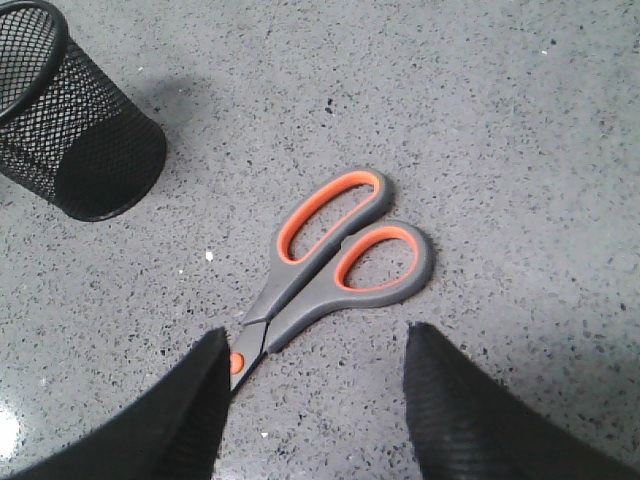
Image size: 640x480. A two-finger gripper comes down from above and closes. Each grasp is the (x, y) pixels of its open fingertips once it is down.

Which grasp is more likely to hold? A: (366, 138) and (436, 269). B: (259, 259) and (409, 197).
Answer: B

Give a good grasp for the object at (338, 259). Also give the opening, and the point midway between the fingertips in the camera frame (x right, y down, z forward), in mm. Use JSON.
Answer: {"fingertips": [[317, 183], [377, 325]], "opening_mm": 88, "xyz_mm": [11, 9, 250]}

